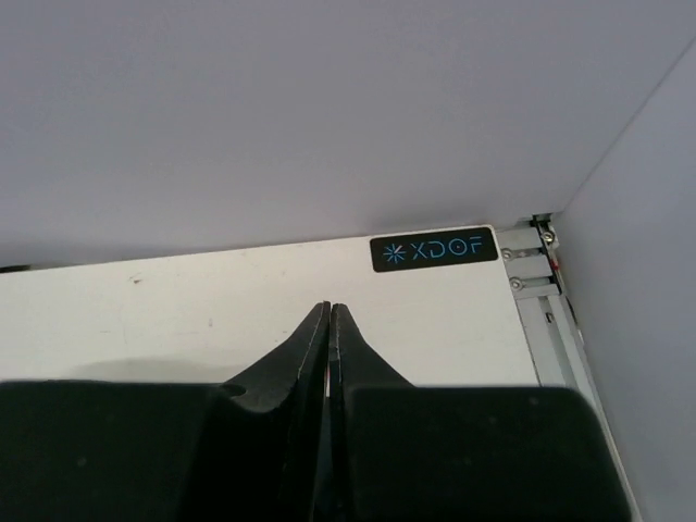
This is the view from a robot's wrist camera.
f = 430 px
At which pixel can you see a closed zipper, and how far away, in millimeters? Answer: This image doesn't seem to have a closed zipper in it.
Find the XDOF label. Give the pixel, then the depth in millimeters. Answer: (433, 250), 376 millimetres
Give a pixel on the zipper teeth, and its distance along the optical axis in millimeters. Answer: I can't spot any zipper teeth.
